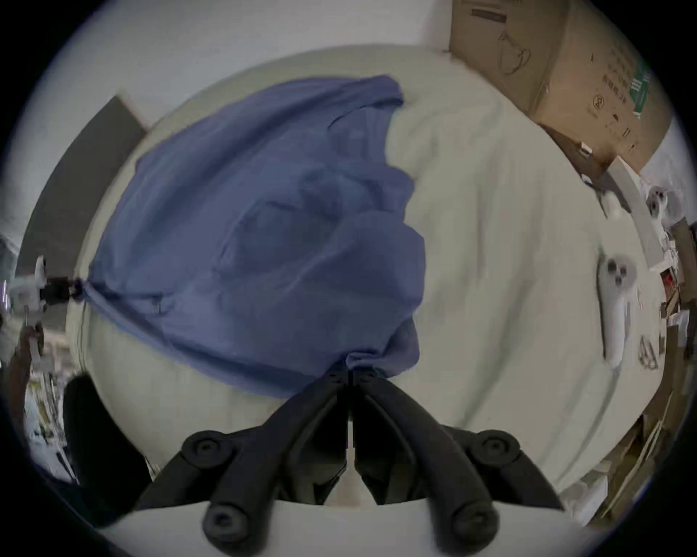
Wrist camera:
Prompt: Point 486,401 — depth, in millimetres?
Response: 101

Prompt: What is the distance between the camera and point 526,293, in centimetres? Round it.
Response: 12

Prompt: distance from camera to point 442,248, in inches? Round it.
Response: 5

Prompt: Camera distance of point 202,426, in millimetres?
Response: 116

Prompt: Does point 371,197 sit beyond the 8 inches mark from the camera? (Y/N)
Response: N

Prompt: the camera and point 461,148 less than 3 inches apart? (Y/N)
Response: N

